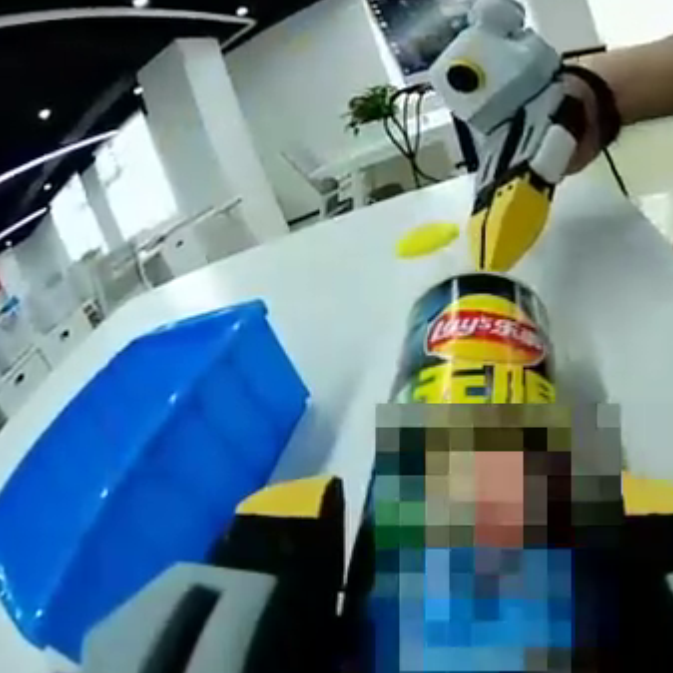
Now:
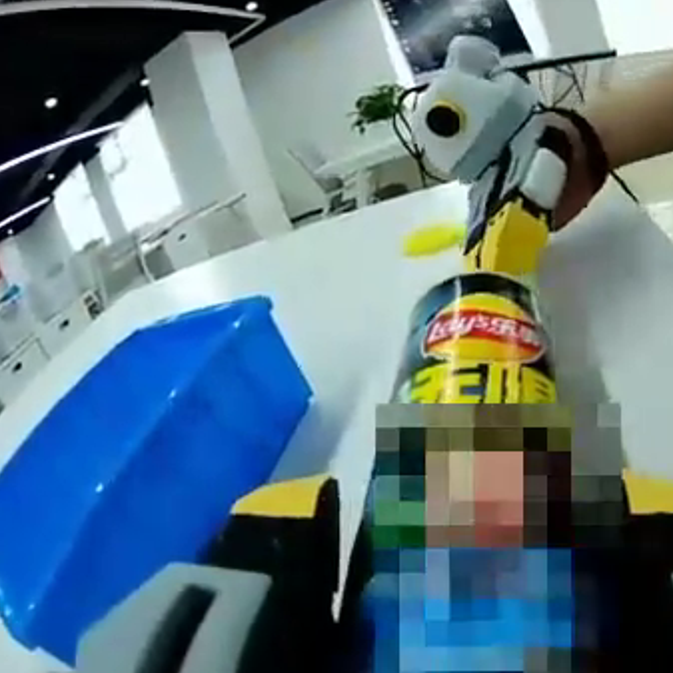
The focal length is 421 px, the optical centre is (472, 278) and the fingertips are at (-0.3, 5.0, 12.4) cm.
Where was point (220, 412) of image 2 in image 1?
[219, 417]
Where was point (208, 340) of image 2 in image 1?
[207, 346]
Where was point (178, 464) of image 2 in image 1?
[179, 470]
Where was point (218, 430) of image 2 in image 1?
[217, 435]
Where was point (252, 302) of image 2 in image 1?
[249, 307]
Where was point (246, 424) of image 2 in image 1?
[244, 428]
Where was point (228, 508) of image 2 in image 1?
[233, 508]
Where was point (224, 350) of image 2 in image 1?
[222, 355]
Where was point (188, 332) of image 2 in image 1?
[187, 338]
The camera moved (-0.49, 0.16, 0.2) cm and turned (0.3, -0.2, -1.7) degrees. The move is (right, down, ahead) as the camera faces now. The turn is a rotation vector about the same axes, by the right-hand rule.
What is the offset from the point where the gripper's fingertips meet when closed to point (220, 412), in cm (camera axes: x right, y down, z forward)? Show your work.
Match in image 1: (219, 417)
Lens distortion: too large to triangulate
Depth ~ 17.1 cm
Right of the camera ~ -12.3 cm
Down from the camera ~ 6.5 cm
Offset = (right, down, depth) - fingertips = (-12.3, 6.5, 17.1) - (-0.3, 5.0, 12.4) = (-12.0, 1.5, 4.7) cm
Between the fingers? no
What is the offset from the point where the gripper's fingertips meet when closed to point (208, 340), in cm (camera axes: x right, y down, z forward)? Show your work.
Match in image 1: (207, 346)
Lens distortion: too large to triangulate
Depth ~ 23.5 cm
Right of the camera ~ -17.4 cm
Down from the camera ~ 4.1 cm
Offset = (right, down, depth) - fingertips = (-17.4, 4.1, 23.5) - (-0.3, 5.0, 12.4) = (-17.1, -0.9, 11.1) cm
Between the fingers? no
